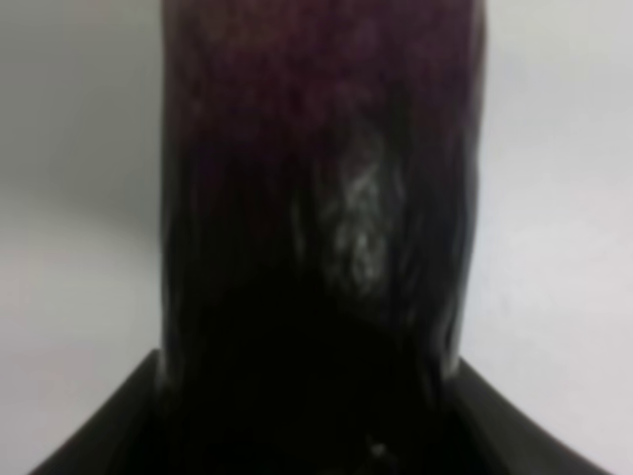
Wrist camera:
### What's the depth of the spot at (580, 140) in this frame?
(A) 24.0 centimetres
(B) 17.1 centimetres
(B)

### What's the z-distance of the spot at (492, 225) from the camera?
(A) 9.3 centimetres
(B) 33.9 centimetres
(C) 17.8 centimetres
(C)

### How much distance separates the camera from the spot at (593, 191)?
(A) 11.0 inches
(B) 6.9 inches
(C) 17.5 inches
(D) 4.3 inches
(B)

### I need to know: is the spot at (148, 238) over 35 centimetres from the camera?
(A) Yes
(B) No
(B)

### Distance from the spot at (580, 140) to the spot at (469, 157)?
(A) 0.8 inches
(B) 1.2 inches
(B)

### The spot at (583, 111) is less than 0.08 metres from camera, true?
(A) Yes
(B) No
(B)

